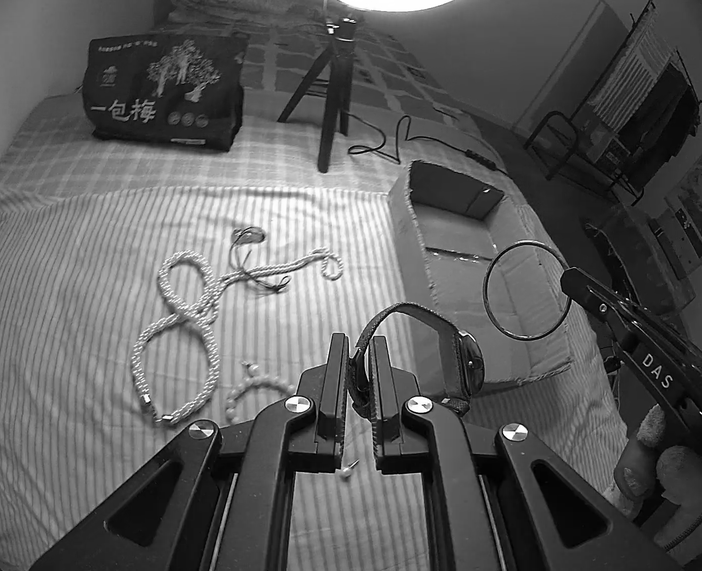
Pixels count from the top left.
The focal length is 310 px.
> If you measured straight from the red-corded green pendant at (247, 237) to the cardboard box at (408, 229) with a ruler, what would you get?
15.7 cm.
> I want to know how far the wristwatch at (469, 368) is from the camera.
12.4 cm.
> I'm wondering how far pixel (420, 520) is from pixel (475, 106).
213.0 cm.
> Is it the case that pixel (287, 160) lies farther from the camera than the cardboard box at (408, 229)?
Yes.
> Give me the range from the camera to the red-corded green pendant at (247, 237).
29.0 cm.
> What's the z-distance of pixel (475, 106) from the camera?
166.4 cm.
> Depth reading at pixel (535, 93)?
154.1 cm.
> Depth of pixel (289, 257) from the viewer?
29.5 cm.
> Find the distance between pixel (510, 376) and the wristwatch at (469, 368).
21.4 cm.
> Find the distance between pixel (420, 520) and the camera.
20.0 cm.
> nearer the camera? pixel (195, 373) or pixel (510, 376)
Pixel (195, 373).
